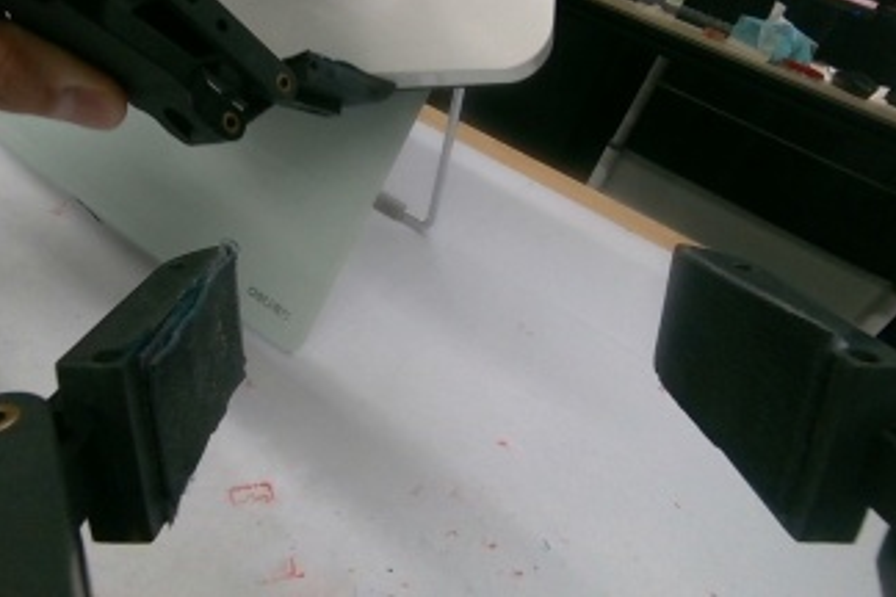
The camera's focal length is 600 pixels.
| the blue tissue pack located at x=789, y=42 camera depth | 113.8 centimeters |
